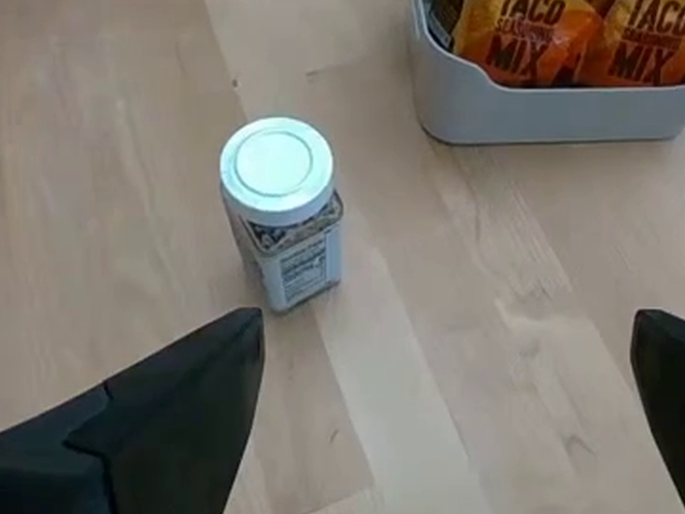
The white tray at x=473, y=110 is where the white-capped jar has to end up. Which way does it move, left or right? right
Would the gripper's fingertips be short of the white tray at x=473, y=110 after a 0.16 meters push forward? yes
